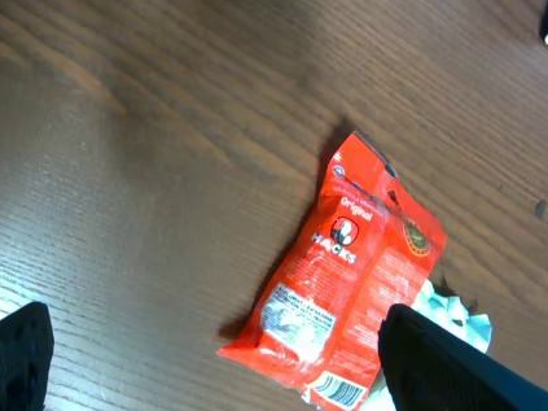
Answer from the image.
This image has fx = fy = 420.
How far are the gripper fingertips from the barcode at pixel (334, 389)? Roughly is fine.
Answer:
217 mm
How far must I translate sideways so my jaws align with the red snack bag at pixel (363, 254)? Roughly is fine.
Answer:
right: 95 mm
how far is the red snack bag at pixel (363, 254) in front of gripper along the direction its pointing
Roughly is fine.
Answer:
145 mm
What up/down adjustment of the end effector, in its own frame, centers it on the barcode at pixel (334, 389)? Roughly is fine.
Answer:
down: 168 mm
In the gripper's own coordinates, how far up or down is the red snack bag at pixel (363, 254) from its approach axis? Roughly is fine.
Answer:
down: 87 mm
